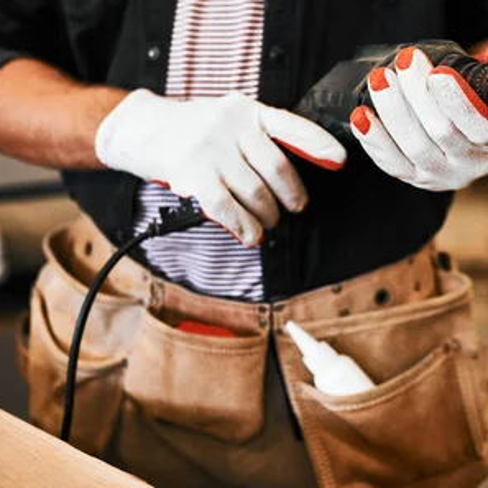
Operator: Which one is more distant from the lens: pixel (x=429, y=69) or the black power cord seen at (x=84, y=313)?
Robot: the black power cord seen at (x=84, y=313)
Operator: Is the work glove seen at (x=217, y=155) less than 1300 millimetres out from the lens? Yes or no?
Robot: yes
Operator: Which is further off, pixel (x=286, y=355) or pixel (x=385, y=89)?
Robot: pixel (x=286, y=355)
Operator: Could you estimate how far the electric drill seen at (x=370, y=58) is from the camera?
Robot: 1057 millimetres
